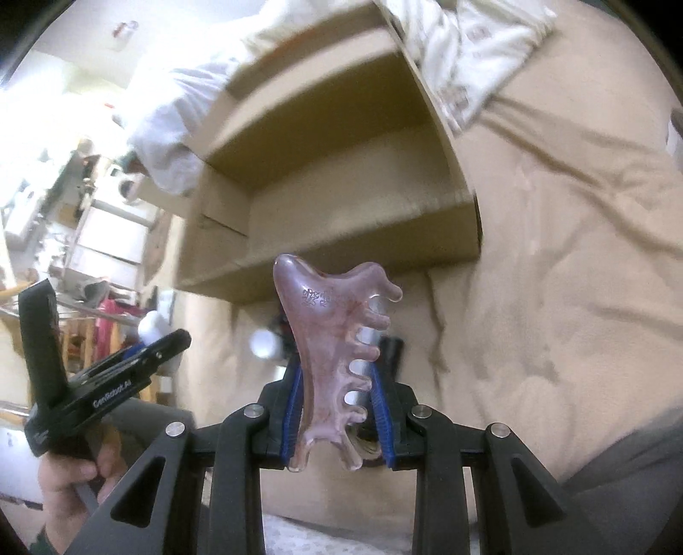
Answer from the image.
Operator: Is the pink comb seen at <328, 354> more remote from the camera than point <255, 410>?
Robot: Yes.
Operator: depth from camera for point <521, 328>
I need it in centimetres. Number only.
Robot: 15.9
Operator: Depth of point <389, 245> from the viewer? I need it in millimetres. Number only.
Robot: 161
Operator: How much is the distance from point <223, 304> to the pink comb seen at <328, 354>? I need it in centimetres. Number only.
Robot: 28.9
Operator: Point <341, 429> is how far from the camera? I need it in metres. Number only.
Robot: 0.105
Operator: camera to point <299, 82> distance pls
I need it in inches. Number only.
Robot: 8.7
